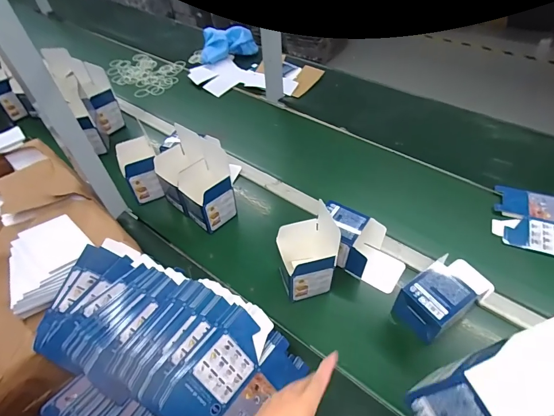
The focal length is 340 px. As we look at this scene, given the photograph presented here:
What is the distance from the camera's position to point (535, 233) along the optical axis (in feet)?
2.241

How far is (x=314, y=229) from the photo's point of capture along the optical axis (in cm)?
62.0

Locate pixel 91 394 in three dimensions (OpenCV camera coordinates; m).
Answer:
(-0.265, 0.266, 0.490)

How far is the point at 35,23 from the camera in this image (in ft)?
4.607

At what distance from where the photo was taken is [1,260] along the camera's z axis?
578 mm

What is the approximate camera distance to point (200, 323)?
48.1cm

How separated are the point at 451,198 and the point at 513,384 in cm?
46.9

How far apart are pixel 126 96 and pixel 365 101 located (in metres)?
0.738

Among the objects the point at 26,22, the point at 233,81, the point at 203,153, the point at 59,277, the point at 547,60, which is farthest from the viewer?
the point at 547,60

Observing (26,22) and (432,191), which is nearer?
(432,191)

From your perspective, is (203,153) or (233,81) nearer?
(203,153)

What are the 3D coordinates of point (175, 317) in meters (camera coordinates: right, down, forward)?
(-0.146, 0.158, 0.496)

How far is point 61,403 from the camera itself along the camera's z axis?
0.479 metres

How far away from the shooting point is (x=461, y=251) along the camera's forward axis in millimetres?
688

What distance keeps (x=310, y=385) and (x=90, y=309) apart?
0.336m

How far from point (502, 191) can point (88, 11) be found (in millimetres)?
2070

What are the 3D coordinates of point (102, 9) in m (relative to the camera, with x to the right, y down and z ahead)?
(-0.925, -1.051, 1.820)

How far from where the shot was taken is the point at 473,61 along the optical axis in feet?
7.501

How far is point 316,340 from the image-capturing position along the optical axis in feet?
2.041

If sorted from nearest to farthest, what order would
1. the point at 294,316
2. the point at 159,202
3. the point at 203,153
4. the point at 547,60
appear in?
the point at 294,316 < the point at 203,153 < the point at 159,202 < the point at 547,60

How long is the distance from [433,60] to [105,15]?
2.029 metres

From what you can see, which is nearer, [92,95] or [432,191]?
[432,191]

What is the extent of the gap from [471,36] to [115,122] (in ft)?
7.501
